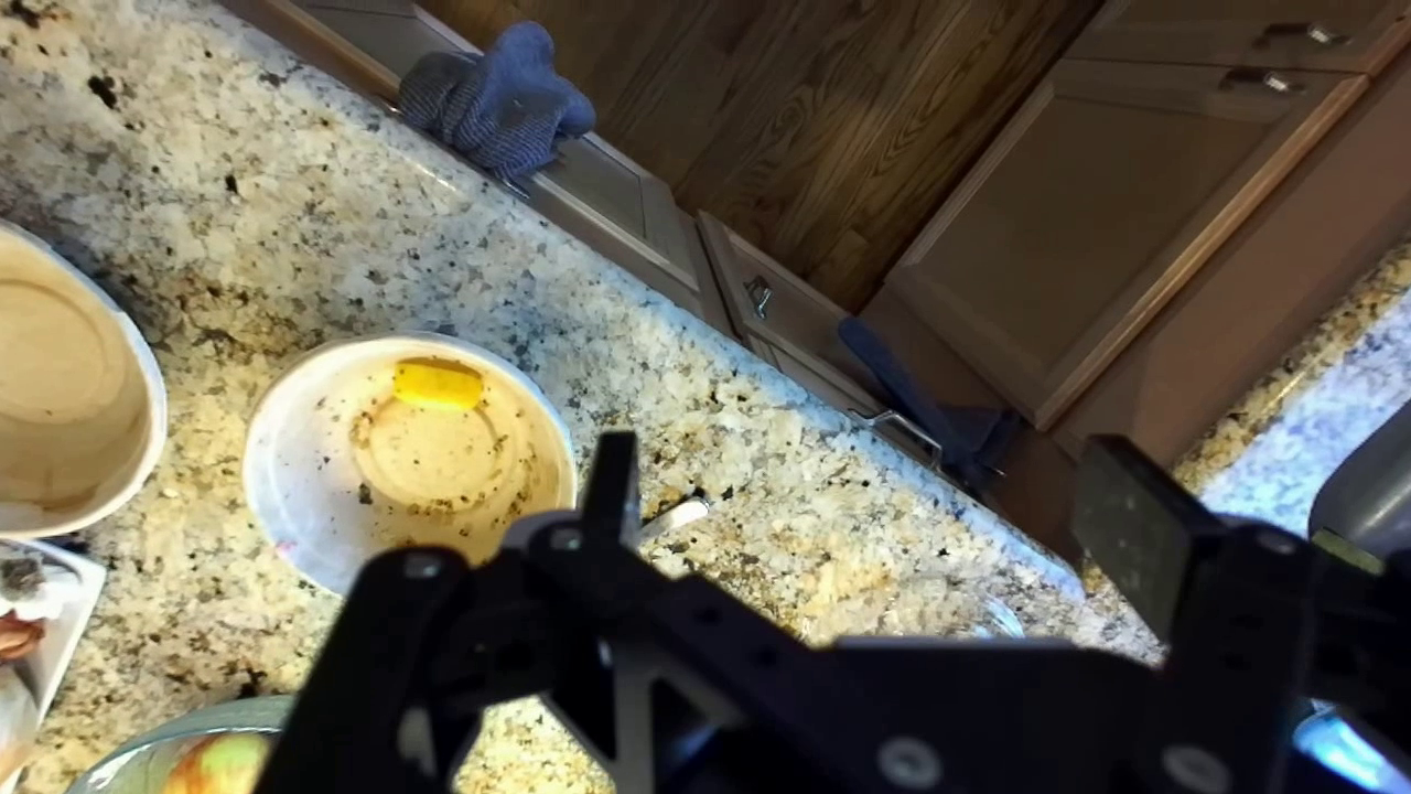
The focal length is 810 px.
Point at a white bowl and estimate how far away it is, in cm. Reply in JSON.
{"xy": [379, 472], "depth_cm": 56.6}
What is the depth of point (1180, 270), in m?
0.838
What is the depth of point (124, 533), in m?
0.565
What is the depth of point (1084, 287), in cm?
96.4
